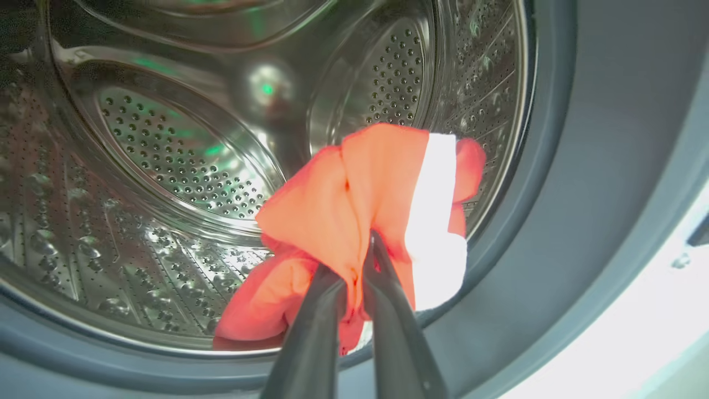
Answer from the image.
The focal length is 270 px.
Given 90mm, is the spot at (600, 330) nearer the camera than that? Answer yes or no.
no
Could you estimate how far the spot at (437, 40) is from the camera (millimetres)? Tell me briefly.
The depth of the spot at (437, 40) is 355mm.
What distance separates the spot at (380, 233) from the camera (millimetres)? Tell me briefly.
The depth of the spot at (380, 233) is 108mm.
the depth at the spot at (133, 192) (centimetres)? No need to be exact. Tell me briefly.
The estimated depth of the spot at (133, 192) from the camera is 37cm.
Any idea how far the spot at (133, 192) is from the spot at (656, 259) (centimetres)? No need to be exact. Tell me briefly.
The distance separating the spot at (133, 192) and the spot at (656, 259) is roughly 52cm.
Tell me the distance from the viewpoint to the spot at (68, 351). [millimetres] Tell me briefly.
Along the camera's viewing axis, the spot at (68, 351) is 187mm out.
